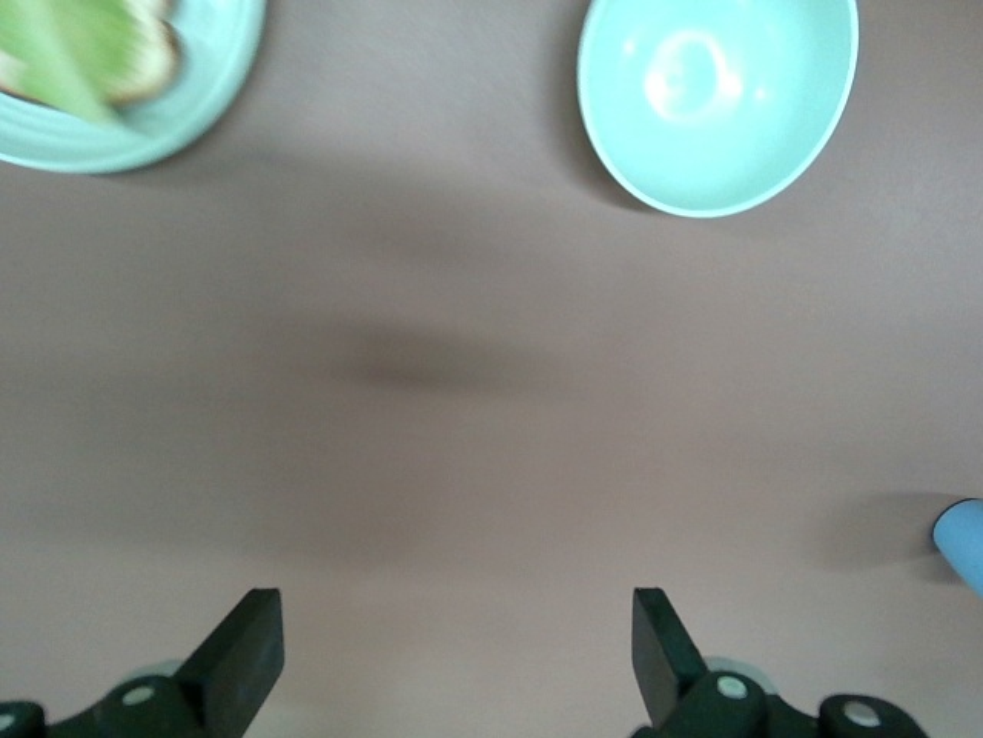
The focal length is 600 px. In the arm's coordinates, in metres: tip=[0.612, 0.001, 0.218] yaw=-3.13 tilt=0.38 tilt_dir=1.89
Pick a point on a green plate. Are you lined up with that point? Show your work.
Green plate: pixel (220, 31)
Spot straight below the gripper: (433, 318)
Error right in the picture: about -0.092 m
Error up in the picture: about 0.155 m
Picture right, in the arm's axes = (cos(yaw), sin(yaw)) = (cos(-3.13), sin(-3.13)) = (-1.000, -0.012)
Picture up, in the arm's axes = (-sin(yaw), cos(yaw)) = (0.012, -1.000)
Move = error right * picture right + error up * picture up = -0.092 * (-1.000, -0.012) + 0.155 * (0.012, -1.000) = (0.094, -0.154) m
New position = tip + move = (0.612, 0.001) + (0.094, -0.154) = (0.706, -0.153) m
Distance to move = sqrt(0.094^2 + (-0.154)^2) = 0.180 m
Lined up (within 0.02 m)? 0.180 >= 0.02, so no
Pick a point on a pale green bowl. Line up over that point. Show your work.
Pale green bowl: pixel (711, 99)
Spot straight below the gripper: (433, 318)
Error right in the picture: about 0.158 m
Error up in the picture: about 0.121 m
Picture right, in the arm's axes = (cos(yaw), sin(yaw)) = (cos(-3.13), sin(-3.13)) = (-1.000, -0.012)
Picture up, in the arm's axes = (-sin(yaw), cos(yaw)) = (0.012, -1.000)
Move = error right * picture right + error up * picture up = 0.158 * (-1.000, -0.012) + 0.121 * (0.012, -1.000) = (-0.157, -0.123) m
New position = tip + move = (0.612, 0.001) + (-0.157, -0.123) = (0.455, -0.122) m
Distance to move = sqrt((-0.157)^2 + (-0.123)^2) = 0.199 m
Already lined up (within 0.02 m)? 0.199 >= 0.02, so no
